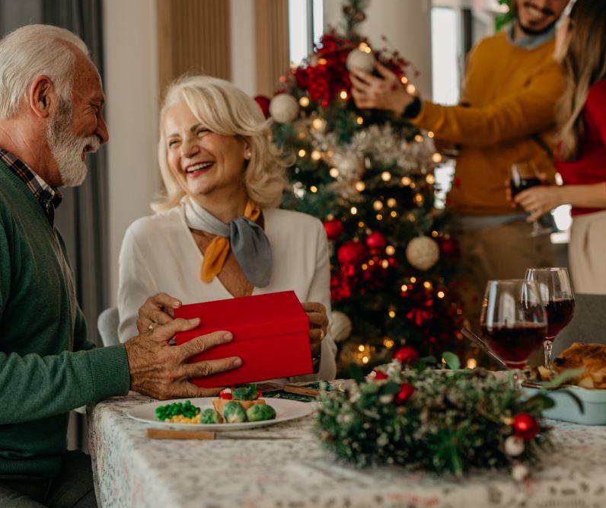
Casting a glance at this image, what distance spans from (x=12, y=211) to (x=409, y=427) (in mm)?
922

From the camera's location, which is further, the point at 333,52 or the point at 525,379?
the point at 333,52

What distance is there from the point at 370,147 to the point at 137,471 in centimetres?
268

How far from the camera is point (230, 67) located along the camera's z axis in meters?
4.51

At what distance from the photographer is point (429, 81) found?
473cm

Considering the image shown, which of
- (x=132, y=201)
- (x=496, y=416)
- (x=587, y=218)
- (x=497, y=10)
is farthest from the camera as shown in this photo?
(x=497, y=10)

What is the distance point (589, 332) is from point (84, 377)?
124 cm

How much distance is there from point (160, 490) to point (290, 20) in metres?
4.35

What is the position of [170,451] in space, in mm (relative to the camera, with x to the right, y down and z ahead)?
(-165, 245, 1075)

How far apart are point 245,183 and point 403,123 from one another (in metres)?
1.57

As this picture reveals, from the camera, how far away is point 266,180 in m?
2.30

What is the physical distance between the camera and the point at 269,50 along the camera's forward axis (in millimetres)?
4667

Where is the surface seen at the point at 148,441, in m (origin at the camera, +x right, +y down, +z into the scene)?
(-0.20, 0.25, 1.13)

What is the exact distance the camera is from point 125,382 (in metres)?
1.44

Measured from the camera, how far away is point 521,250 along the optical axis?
371 cm

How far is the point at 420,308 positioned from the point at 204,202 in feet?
5.41

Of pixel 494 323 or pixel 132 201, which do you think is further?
pixel 132 201

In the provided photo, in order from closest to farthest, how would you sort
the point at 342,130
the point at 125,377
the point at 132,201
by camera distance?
the point at 125,377 < the point at 342,130 < the point at 132,201

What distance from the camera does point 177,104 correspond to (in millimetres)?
2255

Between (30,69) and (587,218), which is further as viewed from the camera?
(587,218)

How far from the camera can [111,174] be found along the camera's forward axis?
4219 millimetres

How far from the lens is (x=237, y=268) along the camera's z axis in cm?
211

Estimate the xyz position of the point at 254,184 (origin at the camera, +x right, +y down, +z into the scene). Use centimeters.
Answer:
(-13, -18, 229)
